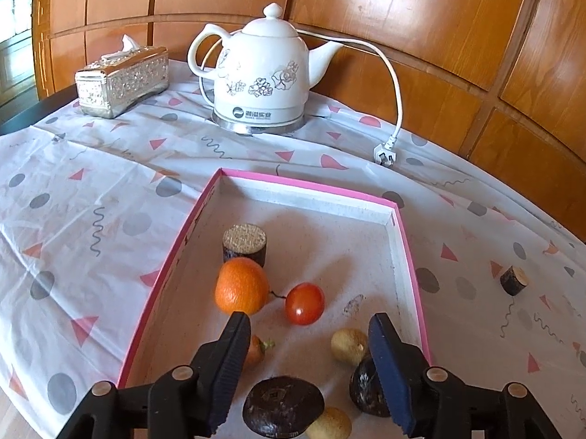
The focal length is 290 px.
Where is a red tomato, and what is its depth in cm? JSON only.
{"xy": [305, 303], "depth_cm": 18.9}
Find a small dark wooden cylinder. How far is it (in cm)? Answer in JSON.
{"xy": [513, 280], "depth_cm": 27.7}
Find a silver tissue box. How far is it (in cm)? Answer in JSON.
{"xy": [123, 81], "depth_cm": 36.3}
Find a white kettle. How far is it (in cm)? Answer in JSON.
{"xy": [260, 74], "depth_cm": 33.0}
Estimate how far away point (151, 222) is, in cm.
24.5
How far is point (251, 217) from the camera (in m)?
0.27
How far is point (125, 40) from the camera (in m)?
0.35
